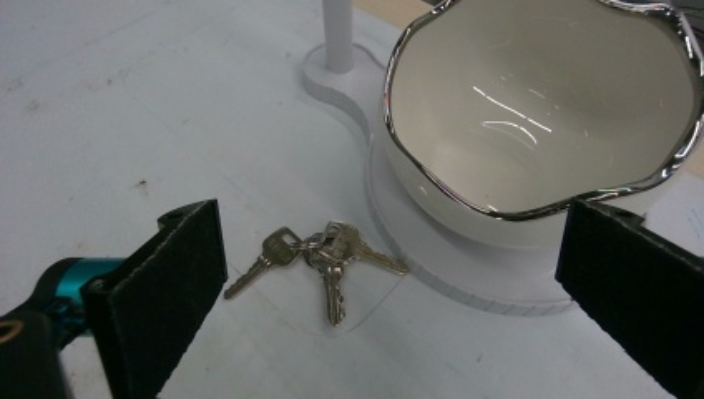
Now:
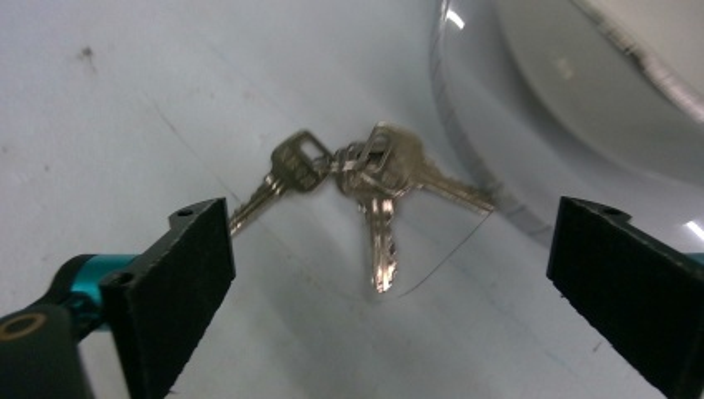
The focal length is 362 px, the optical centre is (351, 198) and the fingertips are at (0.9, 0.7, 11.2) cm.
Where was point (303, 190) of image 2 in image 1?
[283, 264]
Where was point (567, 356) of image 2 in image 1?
[460, 366]
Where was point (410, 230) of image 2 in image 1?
[353, 287]
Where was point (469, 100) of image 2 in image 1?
[385, 205]
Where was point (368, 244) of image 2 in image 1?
[325, 296]
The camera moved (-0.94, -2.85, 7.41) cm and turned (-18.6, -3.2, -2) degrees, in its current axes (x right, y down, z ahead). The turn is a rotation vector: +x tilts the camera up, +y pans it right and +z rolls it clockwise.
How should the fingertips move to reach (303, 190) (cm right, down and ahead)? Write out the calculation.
Match in image 1: (283, 264)
Lens distortion: small
Corrected for the turn = (283, 264) rotated by (18.6, 3.2, 2) degrees = (304, 143)
Shift in y = 143 - 190 = -47 px
Pixels from centre = 143 - 198 = -55 px
Depth = (focal length · move down - pixels from centre · move ahead) / shift = (362 · (-2.85) - (-55) · 7.41) / (-47) = (-1031.7 - (-407.55)) / (-47) = -624.15 / (-47) = 13.3 cm
Right of the camera = (x - centre x) · depth / focal length = (303 - 351) · 13.3 / 362 = -1.8 cm
Down from the camera = (y - centre y) · depth / focal length = (190 - 198) · 13.3 / 362 = -0.3 cm
Offset = (right, down, depth) - fingertips = (-1.8, -0.3, 13.3) - (0.9, 0.7, 11.2) = (-2.7, -1.0, 2.1) cm
Between the fingers? no
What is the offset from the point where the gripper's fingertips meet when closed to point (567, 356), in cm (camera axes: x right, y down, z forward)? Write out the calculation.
Match in image 1: (460, 366)
Lens distortion: small
Corrected for the turn = (460, 366) rotated by (18.6, 3.2, 2) degrees = (468, 243)
Shift in y = 243 - 356 = -113 px
Pixels from centre = 243 - 198 = 45 px
Depth = (focal length · move down - pixels from centre · move ahead) / shift = (362 · (-2.85) - 45 · 7.41) / (-113) = (-1031.7 - 333.45) / (-113) = -1365.15 / (-113) = 12.1 cm
Right of the camera = (x - centre x) · depth / focal length = (567 - 351) · 12.1 / 362 = 7.2 cm
Down from the camera = (y - centre y) · depth / focal length = (356 - 198) · 12.1 / 362 = 5.3 cm
Offset = (right, down, depth) - fingertips = (7.2, 5.3, 12.1) - (0.9, 0.7, 11.2) = (6.3, 4.6, 0.9) cm
Between the fingers? no
